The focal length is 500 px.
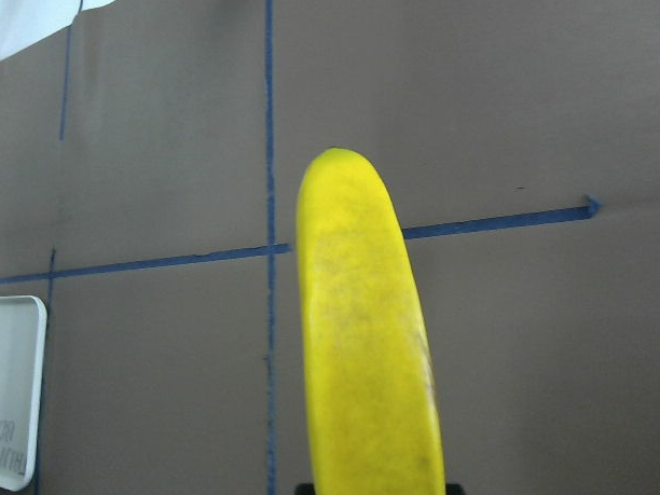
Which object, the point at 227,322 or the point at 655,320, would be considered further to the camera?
the point at 227,322

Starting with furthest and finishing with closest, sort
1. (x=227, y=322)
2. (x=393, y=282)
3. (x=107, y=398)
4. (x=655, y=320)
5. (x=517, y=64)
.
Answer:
(x=107, y=398), (x=227, y=322), (x=517, y=64), (x=655, y=320), (x=393, y=282)

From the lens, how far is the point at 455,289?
42.4 centimetres

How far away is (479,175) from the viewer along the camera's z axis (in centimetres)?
42.7

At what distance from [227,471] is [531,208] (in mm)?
395

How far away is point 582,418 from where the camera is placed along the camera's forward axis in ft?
1.193

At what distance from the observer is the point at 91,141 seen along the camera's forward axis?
72.5 centimetres

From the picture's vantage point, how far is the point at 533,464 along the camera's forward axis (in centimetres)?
37.6

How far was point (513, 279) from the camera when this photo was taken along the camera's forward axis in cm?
40.1

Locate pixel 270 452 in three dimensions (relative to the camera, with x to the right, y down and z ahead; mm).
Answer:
(-59, 203, 496)

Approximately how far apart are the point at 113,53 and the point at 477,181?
0.579 meters

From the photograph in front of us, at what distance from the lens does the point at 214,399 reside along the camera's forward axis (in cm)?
54.2

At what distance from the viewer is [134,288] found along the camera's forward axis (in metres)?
0.633

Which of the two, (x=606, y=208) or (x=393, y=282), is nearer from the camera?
(x=393, y=282)

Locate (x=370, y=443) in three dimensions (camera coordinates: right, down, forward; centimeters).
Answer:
(0.9, 4.5, 11.5)

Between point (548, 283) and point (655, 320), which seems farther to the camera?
point (548, 283)

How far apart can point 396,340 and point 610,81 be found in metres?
0.363

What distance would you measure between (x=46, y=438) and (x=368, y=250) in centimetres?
72.5

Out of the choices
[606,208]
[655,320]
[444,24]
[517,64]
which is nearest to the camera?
[655,320]

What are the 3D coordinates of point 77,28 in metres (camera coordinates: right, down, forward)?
(-0.399, -0.346, 0.786)

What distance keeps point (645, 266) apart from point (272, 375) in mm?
343

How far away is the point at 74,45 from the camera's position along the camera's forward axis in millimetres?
783

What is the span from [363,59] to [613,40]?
0.222m
